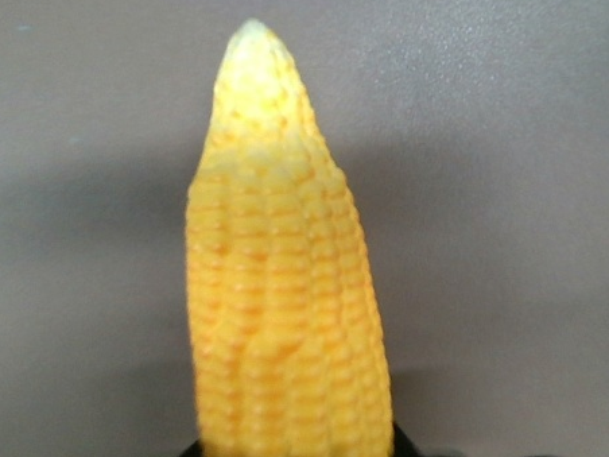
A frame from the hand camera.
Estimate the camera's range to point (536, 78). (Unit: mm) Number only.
145
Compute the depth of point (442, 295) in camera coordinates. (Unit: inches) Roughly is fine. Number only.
6
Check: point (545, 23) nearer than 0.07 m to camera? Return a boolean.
False
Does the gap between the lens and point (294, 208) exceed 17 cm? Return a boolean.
False
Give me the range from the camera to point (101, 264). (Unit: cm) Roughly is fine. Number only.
17
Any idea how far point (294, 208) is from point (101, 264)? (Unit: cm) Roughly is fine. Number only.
8
